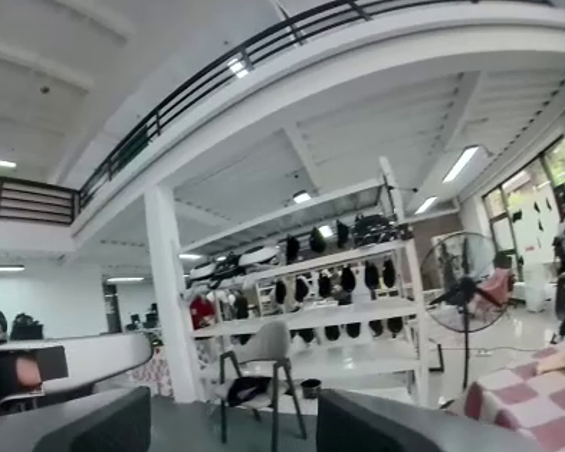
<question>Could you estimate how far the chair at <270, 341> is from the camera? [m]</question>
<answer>1.287 m</answer>
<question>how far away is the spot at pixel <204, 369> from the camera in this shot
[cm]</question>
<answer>173.9 cm</answer>
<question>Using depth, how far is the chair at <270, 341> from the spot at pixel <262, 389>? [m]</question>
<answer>0.358 m</answer>
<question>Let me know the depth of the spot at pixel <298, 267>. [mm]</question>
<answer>1545 mm</answer>
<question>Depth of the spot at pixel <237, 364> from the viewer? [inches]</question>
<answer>49.3 in</answer>
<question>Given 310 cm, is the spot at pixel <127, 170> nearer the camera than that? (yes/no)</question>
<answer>yes</answer>
